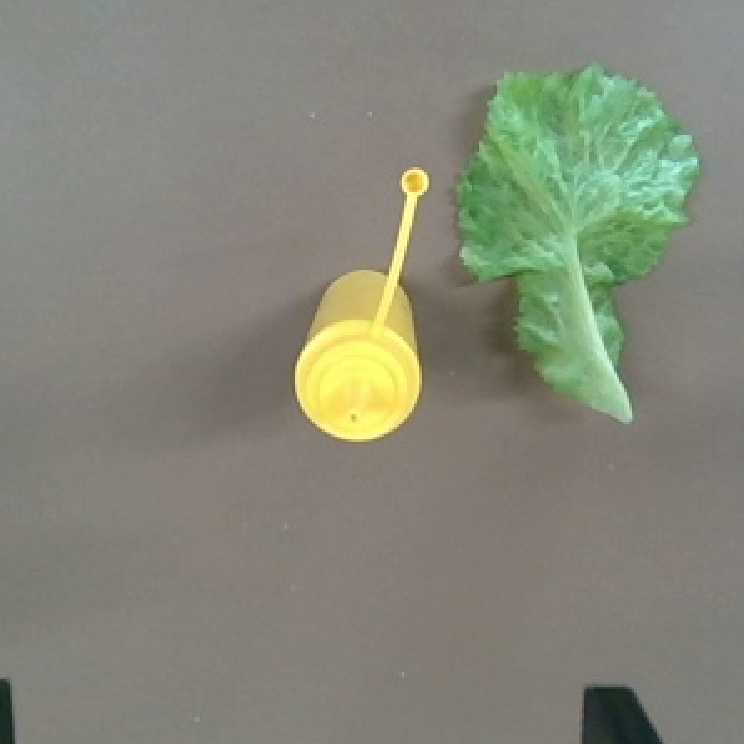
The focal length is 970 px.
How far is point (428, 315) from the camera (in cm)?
49.8
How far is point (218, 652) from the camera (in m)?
0.542
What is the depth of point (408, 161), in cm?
48.1
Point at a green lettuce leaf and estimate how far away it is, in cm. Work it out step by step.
Position in the image: (577, 178)
Opposite edges: (529, 351), (610, 76)
Span in the image = sqrt((610 - 529)^2 + (351 - 76)^2) = 287 px
Actual span ≈ 13.8 cm
Distance from the camera = focal length * actual span / span in the image = 970 * 13.8 / 287 = 46.6 cm
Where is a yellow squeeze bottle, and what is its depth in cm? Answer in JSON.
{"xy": [355, 378], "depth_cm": 35.0}
